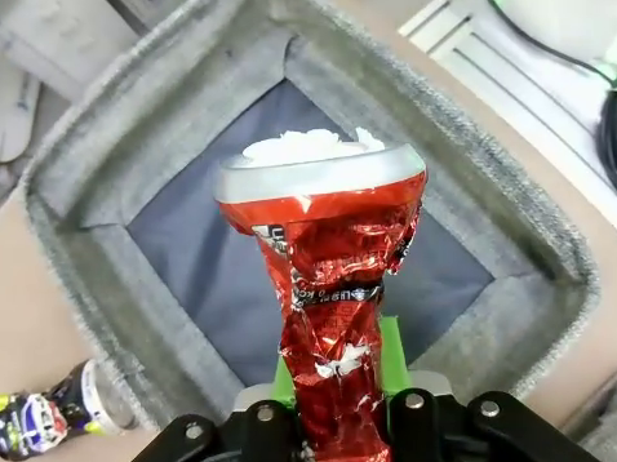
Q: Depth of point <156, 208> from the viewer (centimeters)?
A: 33 centimeters
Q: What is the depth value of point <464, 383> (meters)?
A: 0.26 meters
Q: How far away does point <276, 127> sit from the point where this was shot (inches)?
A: 13 inches
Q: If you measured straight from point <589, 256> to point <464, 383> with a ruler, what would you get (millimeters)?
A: 108 millimeters
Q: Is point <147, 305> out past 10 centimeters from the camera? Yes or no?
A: yes
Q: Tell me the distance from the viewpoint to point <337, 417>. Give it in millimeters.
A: 103 millimeters
